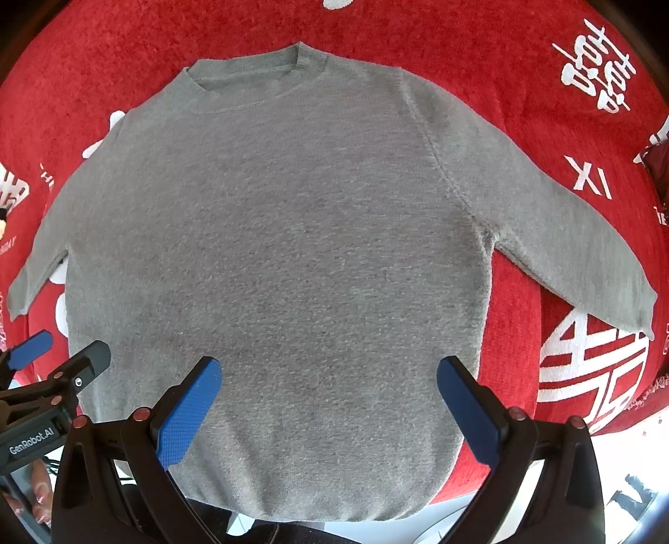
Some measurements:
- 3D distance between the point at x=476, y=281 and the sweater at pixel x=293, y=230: 112 mm.
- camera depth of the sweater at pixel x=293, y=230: 142 mm.
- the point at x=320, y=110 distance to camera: 152 mm.
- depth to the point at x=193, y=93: 153 mm.
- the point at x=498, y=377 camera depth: 146 mm.
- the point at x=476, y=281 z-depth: 136 mm.
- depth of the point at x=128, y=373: 135 mm.
